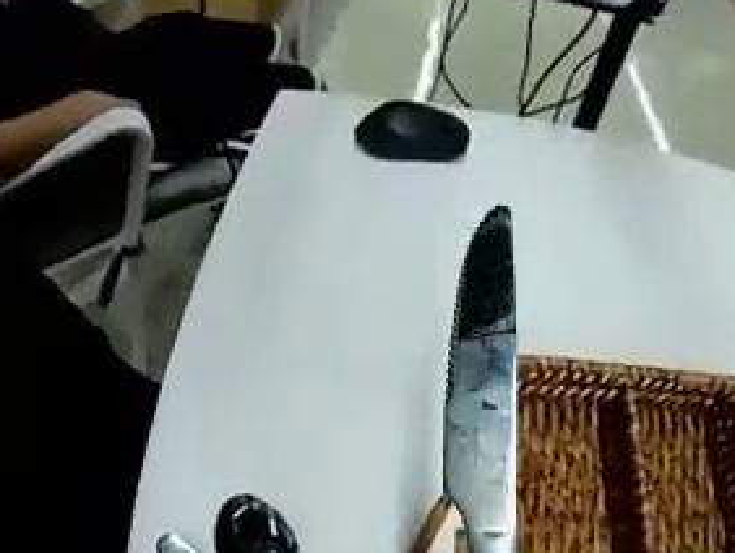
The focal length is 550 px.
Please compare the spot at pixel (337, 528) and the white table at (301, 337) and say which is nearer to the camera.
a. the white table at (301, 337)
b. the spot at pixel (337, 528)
b.
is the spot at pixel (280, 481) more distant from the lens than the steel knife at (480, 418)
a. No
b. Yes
b.
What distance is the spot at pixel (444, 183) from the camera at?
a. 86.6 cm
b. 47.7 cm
b.
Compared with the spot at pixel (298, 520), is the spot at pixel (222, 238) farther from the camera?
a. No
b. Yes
b.
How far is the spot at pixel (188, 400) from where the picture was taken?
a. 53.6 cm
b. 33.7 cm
b.
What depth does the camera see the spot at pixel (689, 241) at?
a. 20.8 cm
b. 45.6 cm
b.
